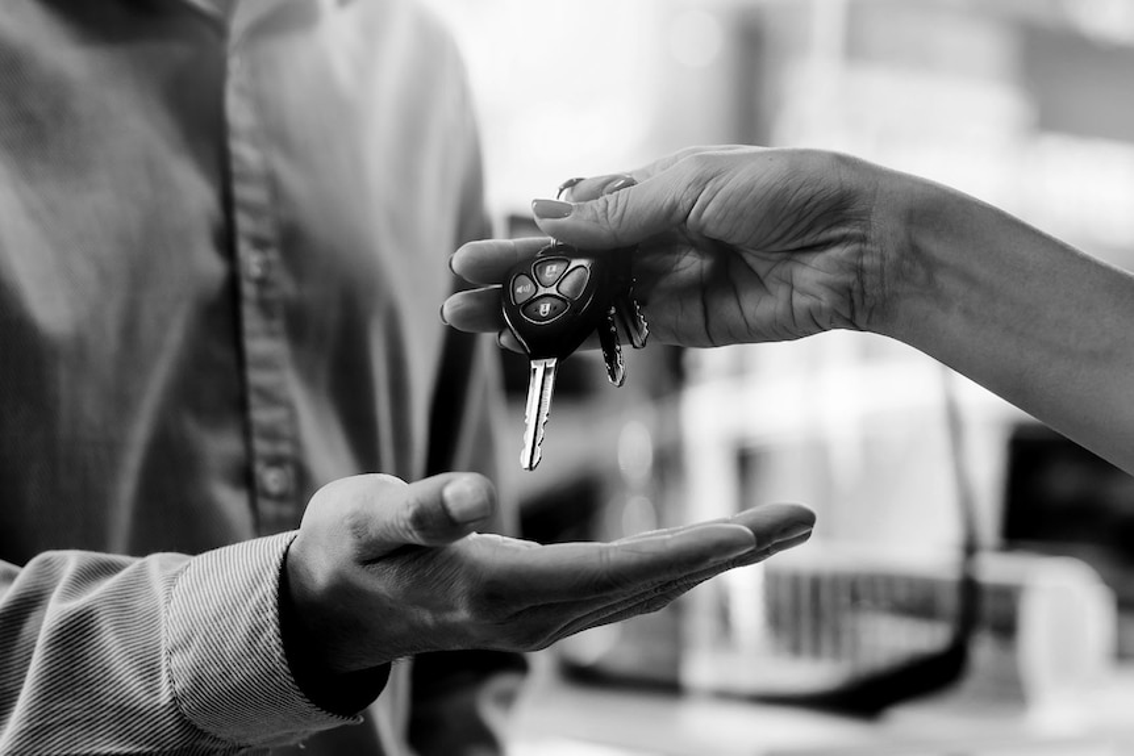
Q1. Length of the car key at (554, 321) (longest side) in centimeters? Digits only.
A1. 8.4

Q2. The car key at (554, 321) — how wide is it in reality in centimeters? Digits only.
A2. 4.0

